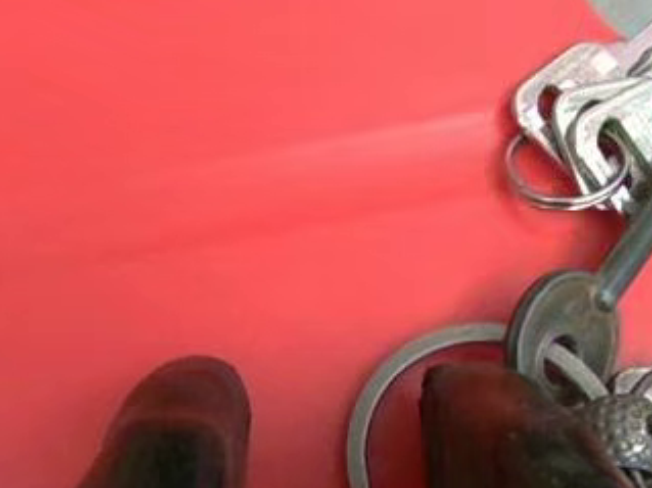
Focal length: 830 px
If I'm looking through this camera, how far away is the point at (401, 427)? 106 mm
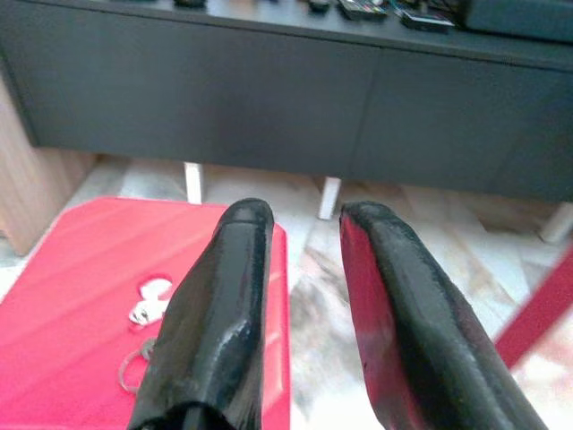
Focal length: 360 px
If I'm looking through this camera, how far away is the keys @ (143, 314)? 333 mm
